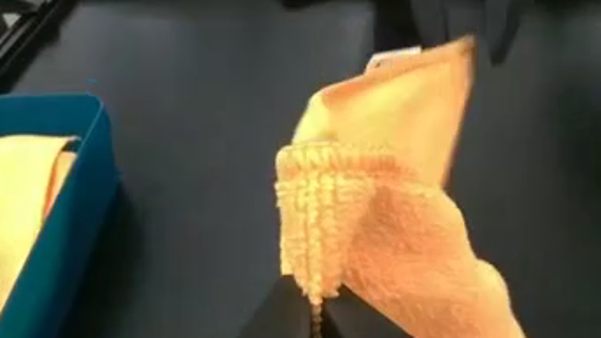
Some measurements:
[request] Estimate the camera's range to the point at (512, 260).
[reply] Looks like 33.6 centimetres.
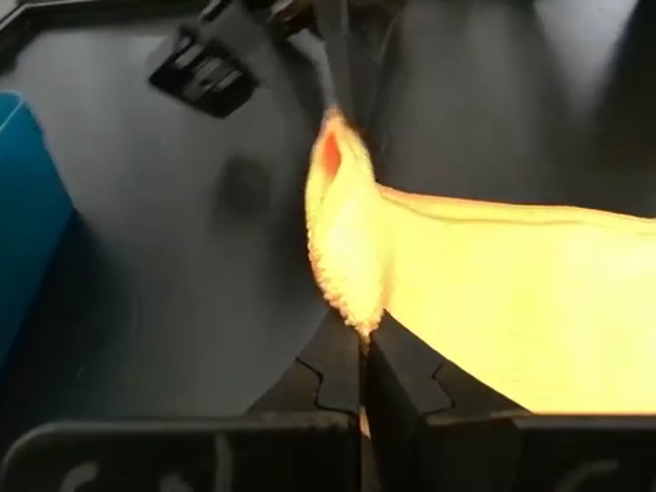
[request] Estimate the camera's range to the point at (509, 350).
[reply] Looks like 16.8 centimetres.
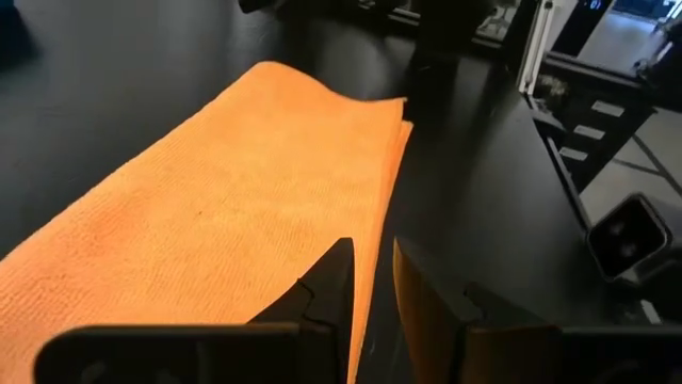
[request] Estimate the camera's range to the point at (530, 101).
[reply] Looks like 42.4 centimetres.
